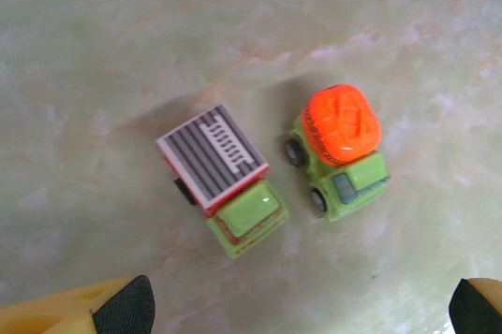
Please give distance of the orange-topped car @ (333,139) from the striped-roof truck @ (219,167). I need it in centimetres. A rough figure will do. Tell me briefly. 4 cm
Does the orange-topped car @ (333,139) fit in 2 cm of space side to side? no
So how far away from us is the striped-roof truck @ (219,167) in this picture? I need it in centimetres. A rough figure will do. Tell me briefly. About 12 cm.
